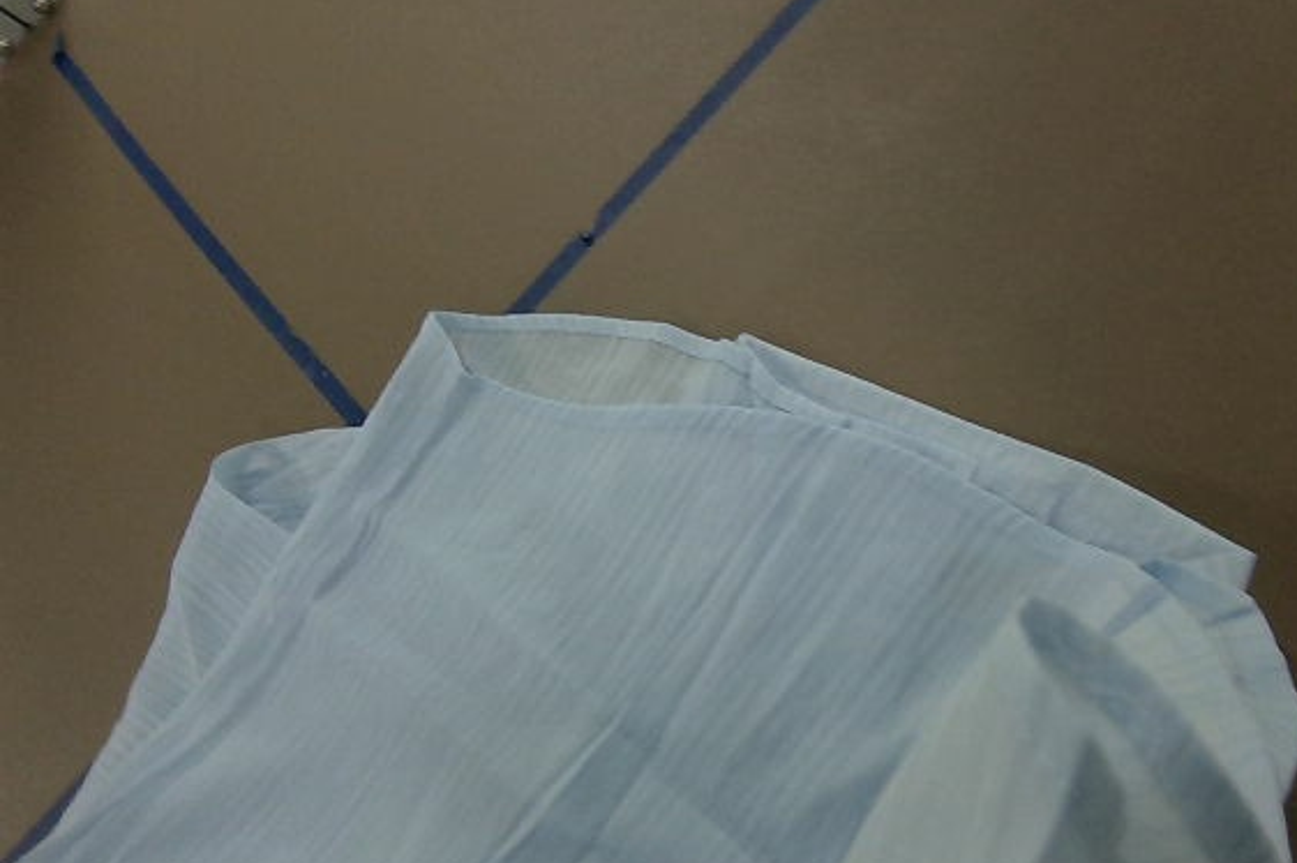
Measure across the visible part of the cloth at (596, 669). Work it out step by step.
Physical size ~ 44.9 cm
Endpoints: (141, 669), (1286, 669)
Size in the image = 1286 - 141 = 1145 px
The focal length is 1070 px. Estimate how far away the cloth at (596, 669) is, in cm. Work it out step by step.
Distance from the camera = focal length * physical size / size in the image = 1070 * 44.9 / 1145 = 42.0 cm
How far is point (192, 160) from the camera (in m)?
0.541
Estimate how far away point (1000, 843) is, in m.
0.276
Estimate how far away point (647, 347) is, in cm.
42.6
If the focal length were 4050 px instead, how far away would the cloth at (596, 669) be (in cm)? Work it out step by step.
Distance from the camera = focal length * physical size / size in the image = 4050 * 44.9 / 1145 = 158.8 cm
